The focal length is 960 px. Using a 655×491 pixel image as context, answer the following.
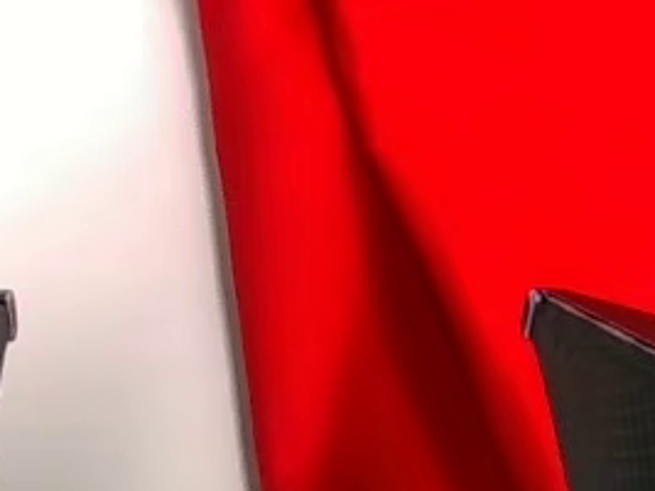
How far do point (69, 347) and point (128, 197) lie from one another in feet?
0.099

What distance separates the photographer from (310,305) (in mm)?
149

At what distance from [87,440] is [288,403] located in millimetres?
31

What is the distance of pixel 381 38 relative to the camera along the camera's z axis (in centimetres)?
17.4

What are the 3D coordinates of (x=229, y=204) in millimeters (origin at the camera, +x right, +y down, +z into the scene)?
(-17, -7, 162)

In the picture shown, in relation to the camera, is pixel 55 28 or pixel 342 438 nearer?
pixel 342 438

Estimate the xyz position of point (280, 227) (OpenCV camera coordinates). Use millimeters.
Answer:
(-8, -3, 157)

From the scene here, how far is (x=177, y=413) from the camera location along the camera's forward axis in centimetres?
14.6

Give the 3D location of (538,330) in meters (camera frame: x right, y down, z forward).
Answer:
(0.023, 0.009, 0.108)

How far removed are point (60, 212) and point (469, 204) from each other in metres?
0.070

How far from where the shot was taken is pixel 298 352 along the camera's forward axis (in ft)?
0.477

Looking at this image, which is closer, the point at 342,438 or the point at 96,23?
the point at 342,438

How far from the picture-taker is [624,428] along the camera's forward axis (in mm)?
83

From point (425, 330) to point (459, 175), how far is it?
2.9cm

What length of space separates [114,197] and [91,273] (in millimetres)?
16

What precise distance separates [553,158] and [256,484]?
76 millimetres

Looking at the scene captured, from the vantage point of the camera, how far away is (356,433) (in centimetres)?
14.2

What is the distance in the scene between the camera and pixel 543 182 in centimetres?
16.7

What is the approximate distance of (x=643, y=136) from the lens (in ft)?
0.585

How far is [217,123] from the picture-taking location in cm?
17.2
